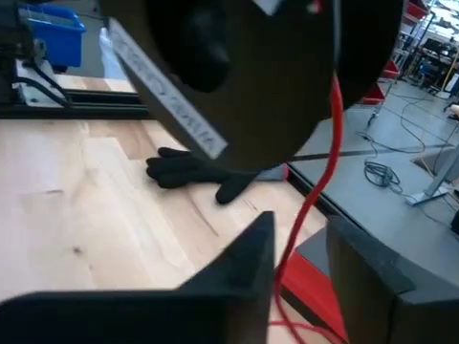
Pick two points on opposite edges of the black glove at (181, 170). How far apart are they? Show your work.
Real span ≈ 13.9 cm
Edge pixels: (146, 161), (243, 188)
Span in the image = √((243 − 146)² + (188 − 161)²) = 101 px
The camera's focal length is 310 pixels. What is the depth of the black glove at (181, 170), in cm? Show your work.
Distance = focal length × real span ÷ span in the image = 310 × 13.9 ÷ 101 = 42.7 cm
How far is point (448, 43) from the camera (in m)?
4.535
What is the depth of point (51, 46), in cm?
147.3
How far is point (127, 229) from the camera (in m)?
0.332
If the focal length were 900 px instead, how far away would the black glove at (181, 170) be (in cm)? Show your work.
Distance = focal length × real span ÷ span in the image = 900 × 13.9 ÷ 101 = 123.9 cm
